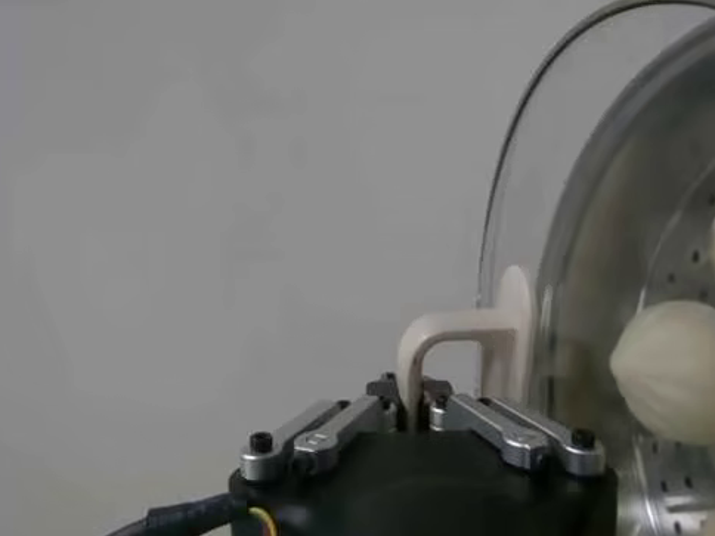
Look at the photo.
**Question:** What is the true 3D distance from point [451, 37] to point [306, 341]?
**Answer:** 31.6 cm

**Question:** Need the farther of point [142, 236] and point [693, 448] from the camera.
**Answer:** Point [142, 236]

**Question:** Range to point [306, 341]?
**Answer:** 47.8 cm

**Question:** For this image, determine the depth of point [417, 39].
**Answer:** 44.0 cm

